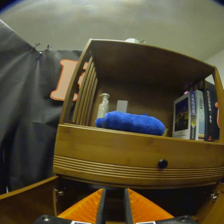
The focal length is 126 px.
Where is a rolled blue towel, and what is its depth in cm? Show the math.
Location: (131, 123)
Opposite edges: (98, 118), (164, 126)
Span in pixels = sqrt((164 - 98)**2 + (126 - 118)**2) = 66 px
Real span ~ 17.8 cm
Distance from the camera = focal length * real span / span in pixels = 126 * 17.8 / 66 = 34.0 cm
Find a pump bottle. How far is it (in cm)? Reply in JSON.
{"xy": [103, 105], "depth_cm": 52.3}
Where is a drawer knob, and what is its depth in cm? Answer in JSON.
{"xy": [162, 164], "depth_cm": 27.0}
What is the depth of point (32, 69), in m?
0.60
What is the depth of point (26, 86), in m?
0.57
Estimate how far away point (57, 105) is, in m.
0.65
